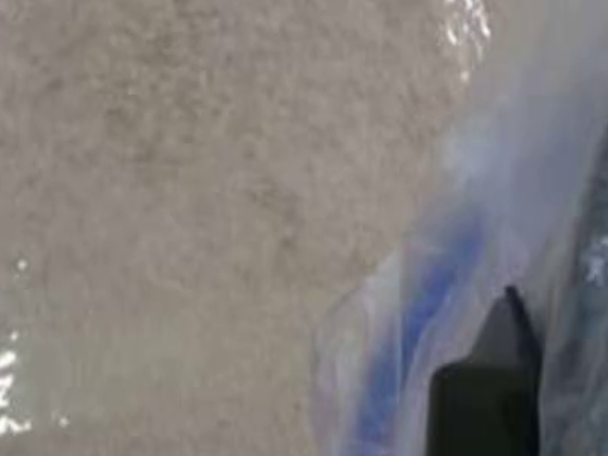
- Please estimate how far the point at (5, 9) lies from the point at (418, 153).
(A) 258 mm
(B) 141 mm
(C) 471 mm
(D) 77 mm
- (A)
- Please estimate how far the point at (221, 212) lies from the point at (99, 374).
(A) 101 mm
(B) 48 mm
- (A)
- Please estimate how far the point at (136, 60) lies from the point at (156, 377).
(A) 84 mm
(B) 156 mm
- (B)
